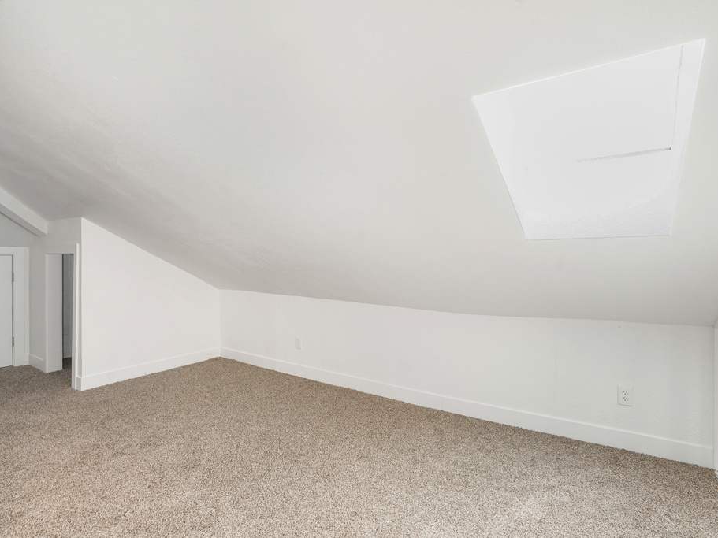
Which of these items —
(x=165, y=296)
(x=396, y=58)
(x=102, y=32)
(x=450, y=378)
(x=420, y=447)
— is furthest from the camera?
(x=165, y=296)

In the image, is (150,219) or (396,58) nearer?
(396,58)

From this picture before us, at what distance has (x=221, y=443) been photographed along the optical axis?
8.34 feet

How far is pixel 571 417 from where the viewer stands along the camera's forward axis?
2605mm

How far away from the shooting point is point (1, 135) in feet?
8.31

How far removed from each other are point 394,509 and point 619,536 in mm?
908

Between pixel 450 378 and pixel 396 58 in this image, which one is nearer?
pixel 396 58

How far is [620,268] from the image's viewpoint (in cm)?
194

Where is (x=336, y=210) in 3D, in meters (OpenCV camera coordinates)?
(-0.12, -0.30, 2.14)

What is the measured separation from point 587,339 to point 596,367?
0.17m

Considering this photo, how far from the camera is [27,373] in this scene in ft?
13.2

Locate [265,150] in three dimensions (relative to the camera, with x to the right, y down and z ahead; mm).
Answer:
(-422, -531, 1848)

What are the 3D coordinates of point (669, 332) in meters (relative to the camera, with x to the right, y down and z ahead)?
(1.74, 0.36, 2.35)

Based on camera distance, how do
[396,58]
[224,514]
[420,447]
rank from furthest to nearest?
1. [420,447]
2. [224,514]
3. [396,58]

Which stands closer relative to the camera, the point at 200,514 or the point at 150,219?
the point at 200,514

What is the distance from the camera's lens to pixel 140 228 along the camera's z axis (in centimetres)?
336

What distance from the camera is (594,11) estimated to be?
0.98 m

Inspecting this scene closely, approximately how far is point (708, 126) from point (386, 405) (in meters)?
2.58

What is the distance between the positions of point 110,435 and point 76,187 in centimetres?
174

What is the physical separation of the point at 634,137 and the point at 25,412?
4098mm

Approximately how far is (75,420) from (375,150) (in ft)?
9.46

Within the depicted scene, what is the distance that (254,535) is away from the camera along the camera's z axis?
1.69 meters

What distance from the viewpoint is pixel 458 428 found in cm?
274
